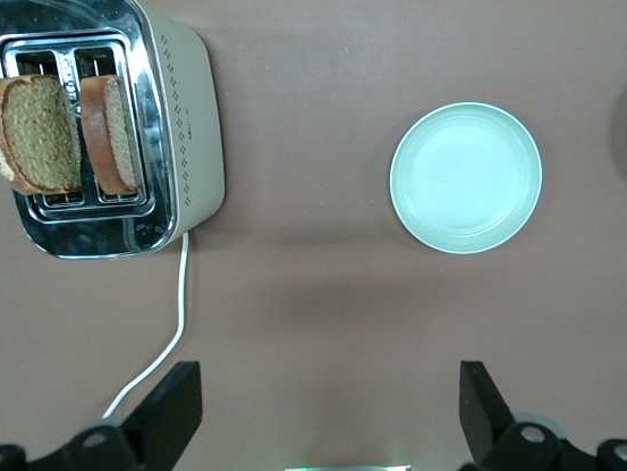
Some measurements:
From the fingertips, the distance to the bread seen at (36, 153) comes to 36.7 centimeters.
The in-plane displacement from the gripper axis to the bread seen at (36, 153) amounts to 27.5 centimeters left and 8.6 centimeters up.
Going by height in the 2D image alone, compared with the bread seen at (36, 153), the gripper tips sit lower.
